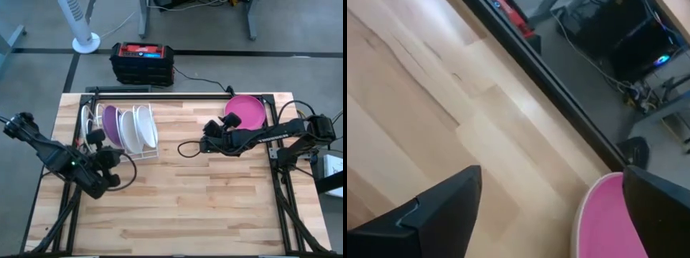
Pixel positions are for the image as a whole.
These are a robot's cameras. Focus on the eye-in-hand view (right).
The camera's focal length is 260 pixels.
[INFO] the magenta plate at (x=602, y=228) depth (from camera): 26.7cm.
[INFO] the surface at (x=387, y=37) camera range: 24.8cm.
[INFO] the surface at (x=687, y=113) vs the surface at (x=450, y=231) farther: The surface at (x=687, y=113).
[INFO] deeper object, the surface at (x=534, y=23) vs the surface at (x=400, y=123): The surface at (x=534, y=23).
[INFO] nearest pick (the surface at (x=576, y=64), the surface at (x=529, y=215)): The surface at (x=529, y=215).
